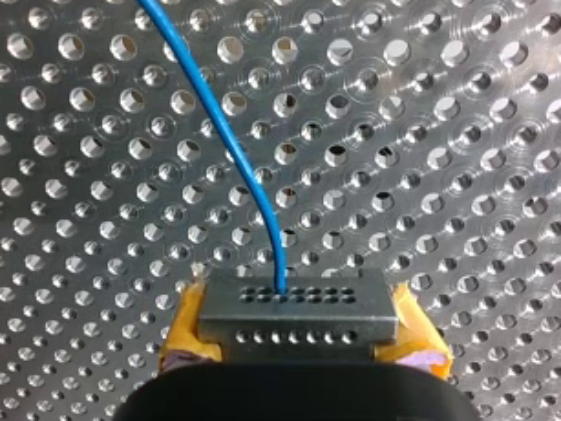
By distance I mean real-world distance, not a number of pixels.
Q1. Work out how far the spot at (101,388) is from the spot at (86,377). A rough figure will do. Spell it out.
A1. one centimetre

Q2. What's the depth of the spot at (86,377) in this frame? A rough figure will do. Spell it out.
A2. thirty centimetres

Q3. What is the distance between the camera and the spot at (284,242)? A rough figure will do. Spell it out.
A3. twenty-four centimetres

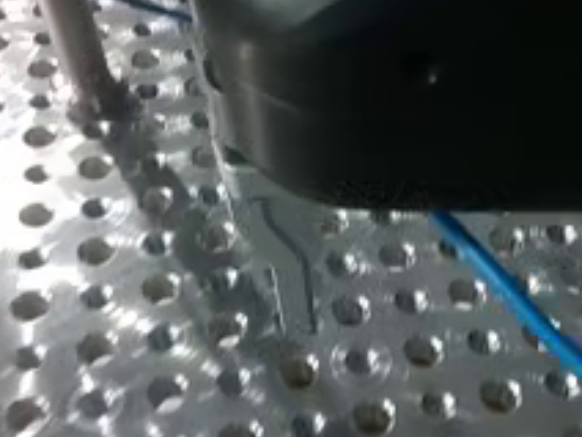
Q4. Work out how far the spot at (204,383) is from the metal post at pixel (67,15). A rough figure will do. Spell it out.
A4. ten centimetres

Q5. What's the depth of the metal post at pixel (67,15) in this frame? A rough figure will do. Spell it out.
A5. twenty-two centimetres

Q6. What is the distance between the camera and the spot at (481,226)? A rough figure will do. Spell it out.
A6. twenty-one centimetres

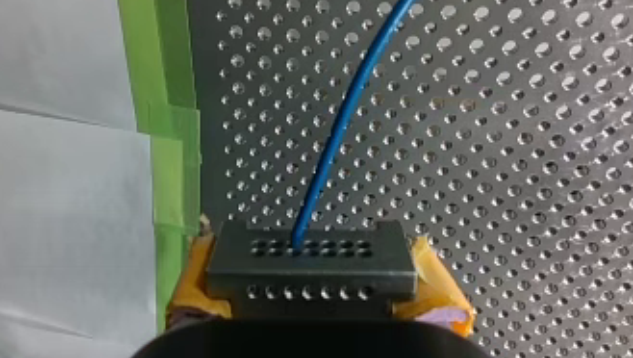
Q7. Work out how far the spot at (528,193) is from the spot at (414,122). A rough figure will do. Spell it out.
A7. ten centimetres

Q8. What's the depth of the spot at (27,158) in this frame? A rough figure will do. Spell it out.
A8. forty-eight centimetres

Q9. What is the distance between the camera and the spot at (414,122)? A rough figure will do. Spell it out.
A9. forty centimetres

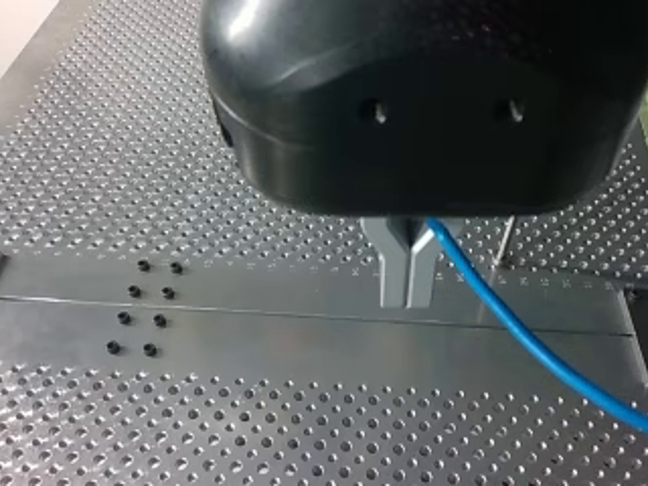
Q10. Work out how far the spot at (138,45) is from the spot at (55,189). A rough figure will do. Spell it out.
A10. twenty-eight centimetres

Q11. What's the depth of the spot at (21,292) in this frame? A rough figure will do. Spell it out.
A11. fifty-seven centimetres

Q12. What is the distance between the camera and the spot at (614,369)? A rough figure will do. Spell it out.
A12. fifty-one centimetres

